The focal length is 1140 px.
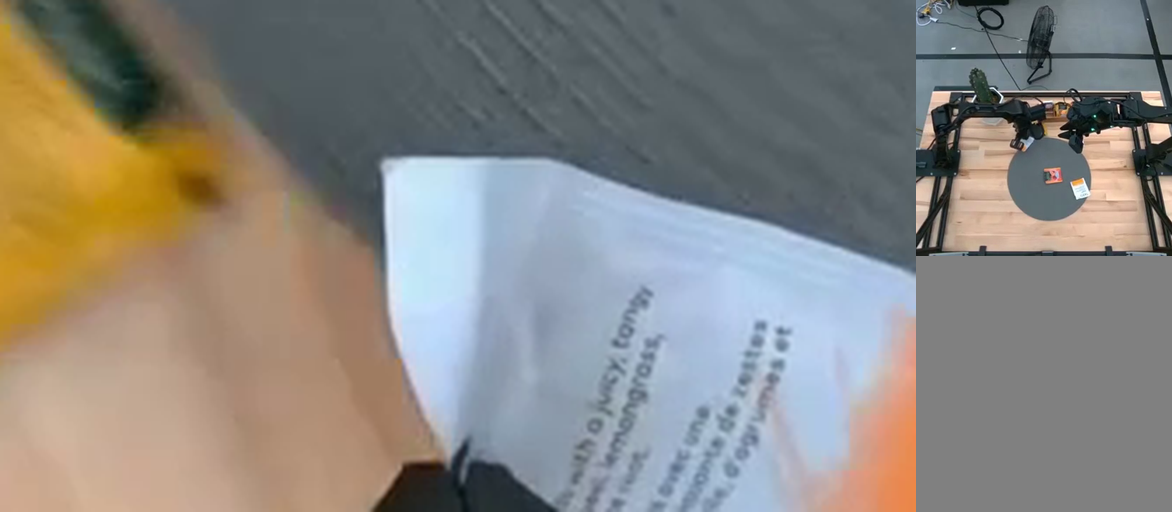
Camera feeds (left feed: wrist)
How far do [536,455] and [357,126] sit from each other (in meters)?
0.047

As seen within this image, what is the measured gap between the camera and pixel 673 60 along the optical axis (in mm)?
144

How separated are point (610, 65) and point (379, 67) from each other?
2.9 cm

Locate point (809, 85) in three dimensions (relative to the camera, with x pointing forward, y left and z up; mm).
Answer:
(146, -43, 21)

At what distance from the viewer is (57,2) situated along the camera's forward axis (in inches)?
5.37

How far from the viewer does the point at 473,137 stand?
0.475 feet

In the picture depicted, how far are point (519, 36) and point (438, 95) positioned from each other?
0.48 inches

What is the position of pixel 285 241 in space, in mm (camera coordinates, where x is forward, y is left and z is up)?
(148, 23, 2)

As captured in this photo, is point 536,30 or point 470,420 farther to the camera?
point 536,30

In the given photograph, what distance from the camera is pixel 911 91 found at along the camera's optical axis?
5.77 inches

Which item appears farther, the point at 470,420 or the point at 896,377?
the point at 896,377

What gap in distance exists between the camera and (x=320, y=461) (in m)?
0.154

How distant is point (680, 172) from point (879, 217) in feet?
0.086

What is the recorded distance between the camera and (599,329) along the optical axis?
0.427ft

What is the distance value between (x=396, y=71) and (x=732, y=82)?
42mm

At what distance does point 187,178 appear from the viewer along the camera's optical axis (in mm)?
142

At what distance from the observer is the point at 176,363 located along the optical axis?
5.91 inches

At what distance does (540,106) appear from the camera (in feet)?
0.474

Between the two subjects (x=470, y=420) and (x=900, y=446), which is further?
(x=900, y=446)

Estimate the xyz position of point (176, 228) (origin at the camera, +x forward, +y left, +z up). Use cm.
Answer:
(14.3, 3.6, 0.4)
